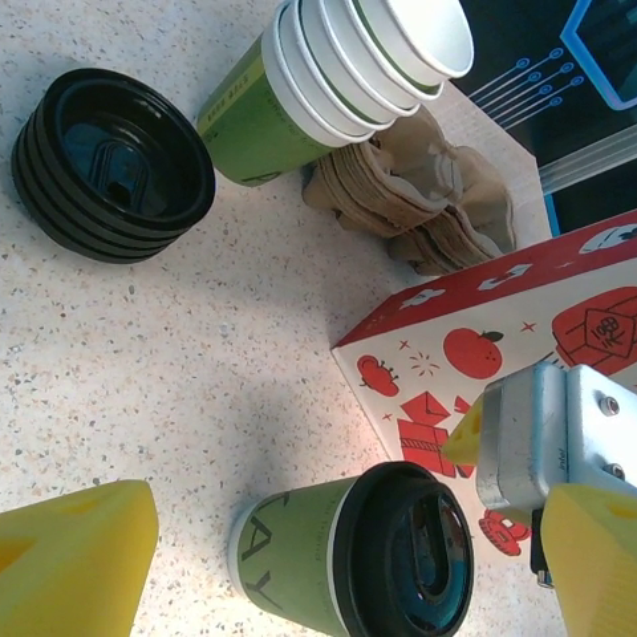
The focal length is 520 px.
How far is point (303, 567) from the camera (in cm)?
23.5
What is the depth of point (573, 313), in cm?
29.1
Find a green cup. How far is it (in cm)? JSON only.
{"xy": [362, 556], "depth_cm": 21.9}
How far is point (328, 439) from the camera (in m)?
0.376
